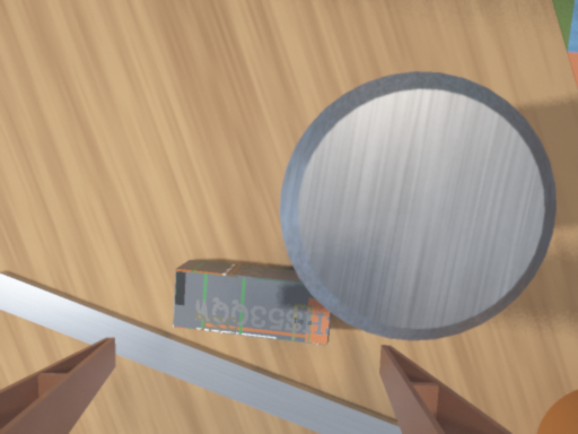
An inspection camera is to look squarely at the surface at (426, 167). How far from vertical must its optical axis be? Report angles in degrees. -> 0
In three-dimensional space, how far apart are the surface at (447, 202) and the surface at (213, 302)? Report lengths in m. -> 0.147
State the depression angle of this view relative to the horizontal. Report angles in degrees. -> 81
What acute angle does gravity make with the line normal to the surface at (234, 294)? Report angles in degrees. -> 0
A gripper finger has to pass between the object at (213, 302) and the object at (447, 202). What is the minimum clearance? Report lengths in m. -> 0.021
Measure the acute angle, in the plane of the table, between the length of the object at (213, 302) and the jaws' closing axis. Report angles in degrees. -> 3
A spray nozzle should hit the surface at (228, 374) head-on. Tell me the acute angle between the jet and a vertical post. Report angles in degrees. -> 0
